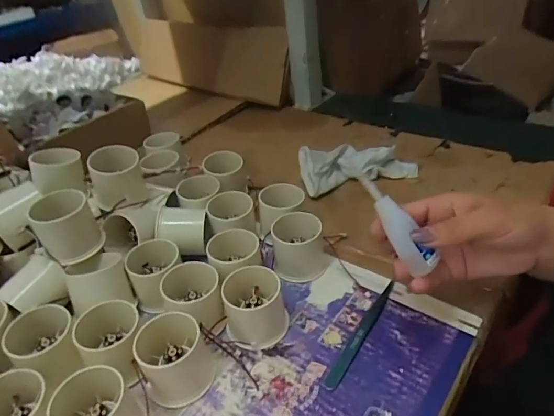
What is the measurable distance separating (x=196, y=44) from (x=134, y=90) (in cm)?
19.9

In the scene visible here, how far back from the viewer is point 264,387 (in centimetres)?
32.5

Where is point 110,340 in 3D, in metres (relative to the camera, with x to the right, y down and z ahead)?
(-0.138, 0.110, 0.340)

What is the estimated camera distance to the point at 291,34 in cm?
68.3

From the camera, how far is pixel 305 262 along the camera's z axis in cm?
42.9

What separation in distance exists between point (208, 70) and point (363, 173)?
0.520 metres

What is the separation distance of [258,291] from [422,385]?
0.516 ft

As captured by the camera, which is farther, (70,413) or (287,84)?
(287,84)

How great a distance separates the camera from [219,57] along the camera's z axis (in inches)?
33.68

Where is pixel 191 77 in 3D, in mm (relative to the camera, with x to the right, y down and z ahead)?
(-198, -303, 950)

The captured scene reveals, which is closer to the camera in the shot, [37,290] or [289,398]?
[289,398]

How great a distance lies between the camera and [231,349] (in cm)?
35.2

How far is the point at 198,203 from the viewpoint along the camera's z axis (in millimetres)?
456

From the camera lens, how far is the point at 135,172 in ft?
1.454

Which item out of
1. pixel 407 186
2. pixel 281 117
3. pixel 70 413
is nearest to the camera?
pixel 70 413

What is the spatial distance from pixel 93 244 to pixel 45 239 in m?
0.042

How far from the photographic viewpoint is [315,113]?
718mm

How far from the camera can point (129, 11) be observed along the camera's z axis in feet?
2.837

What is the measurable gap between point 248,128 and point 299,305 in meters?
0.393

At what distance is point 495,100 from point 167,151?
102.5cm

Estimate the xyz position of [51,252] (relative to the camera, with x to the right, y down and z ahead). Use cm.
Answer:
(-20.8, 4.1, 37.8)

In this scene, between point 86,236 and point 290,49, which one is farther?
point 290,49

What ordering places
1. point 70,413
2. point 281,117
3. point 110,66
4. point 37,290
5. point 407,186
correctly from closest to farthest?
point 70,413 < point 37,290 < point 407,186 < point 281,117 < point 110,66
